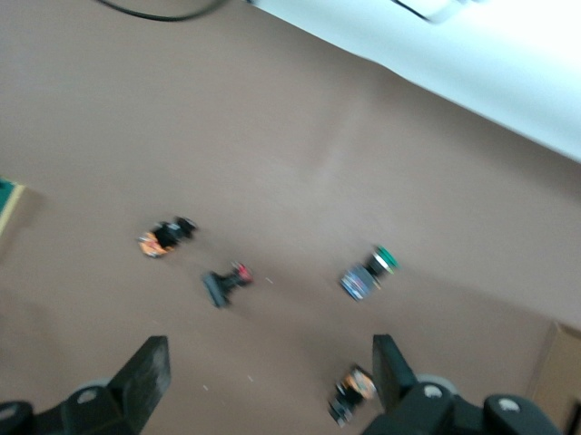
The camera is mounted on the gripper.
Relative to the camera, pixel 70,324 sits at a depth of 53 centimeters.
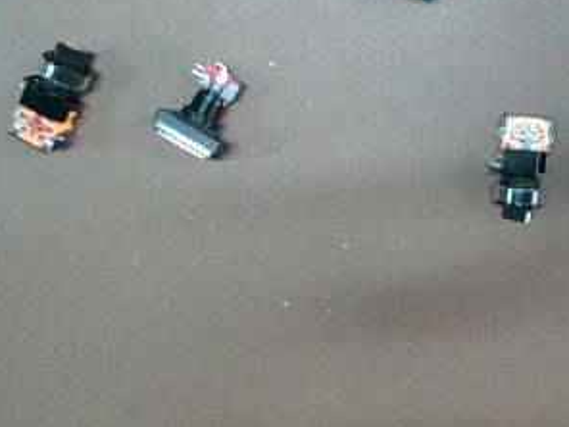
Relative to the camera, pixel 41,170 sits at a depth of 61 centimeters.
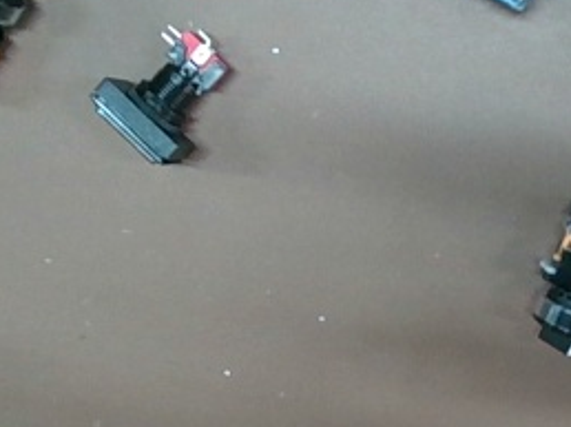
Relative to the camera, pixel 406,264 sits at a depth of 46 centimeters.
